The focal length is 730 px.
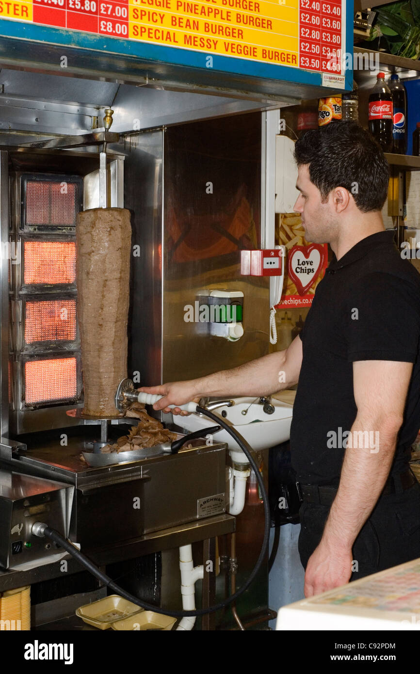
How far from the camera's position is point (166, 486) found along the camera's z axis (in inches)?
88.0

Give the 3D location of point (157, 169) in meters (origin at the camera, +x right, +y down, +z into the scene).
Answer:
(-0.19, -0.62, 2.71)

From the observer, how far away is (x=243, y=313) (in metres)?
3.14

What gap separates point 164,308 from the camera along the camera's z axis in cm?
275

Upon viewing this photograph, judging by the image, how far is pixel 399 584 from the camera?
89 cm

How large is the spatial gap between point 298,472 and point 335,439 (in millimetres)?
155

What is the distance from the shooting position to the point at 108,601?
2789 mm

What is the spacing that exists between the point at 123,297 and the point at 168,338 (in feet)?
1.58

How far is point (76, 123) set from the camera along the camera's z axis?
2654mm

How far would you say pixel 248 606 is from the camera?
3324mm

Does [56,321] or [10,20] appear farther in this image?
[56,321]

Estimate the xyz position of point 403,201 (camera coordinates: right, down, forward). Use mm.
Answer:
(1039, -724, 3932)

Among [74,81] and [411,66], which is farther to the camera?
[411,66]

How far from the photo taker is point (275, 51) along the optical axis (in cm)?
186

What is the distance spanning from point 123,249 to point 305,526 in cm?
100

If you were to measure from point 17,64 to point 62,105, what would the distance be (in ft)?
3.54

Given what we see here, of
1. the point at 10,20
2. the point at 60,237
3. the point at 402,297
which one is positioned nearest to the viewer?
the point at 10,20

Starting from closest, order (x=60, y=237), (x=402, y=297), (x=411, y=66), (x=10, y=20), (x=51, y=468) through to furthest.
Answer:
(x=10, y=20) < (x=402, y=297) < (x=51, y=468) < (x=60, y=237) < (x=411, y=66)

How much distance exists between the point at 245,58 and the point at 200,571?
5.79 ft

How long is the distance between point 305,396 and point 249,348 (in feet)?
4.24

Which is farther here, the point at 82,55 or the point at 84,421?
the point at 84,421

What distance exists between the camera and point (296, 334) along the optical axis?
11.5ft

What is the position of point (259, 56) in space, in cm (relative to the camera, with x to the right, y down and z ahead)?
(12, -69, 181)
